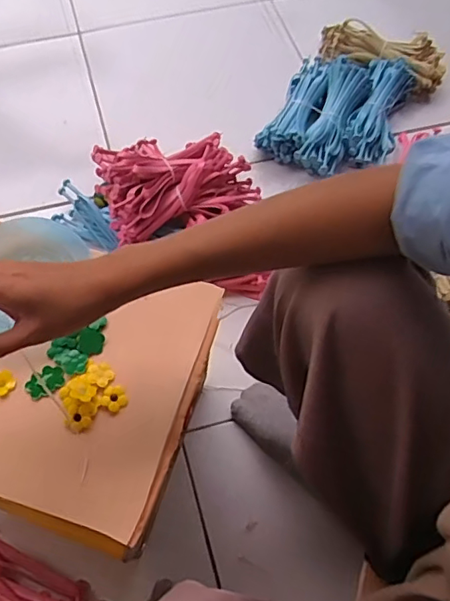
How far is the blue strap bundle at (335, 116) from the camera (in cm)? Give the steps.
Edges: (254, 139), (395, 139)
Real size ≈ 23.6 cm
Size in pixels = 395 − 254 = 141 px
Focal length ≈ 530 px
Distance = focal length × real size / size in pixels = 530 × 23.6 / 141 = 88.7 cm
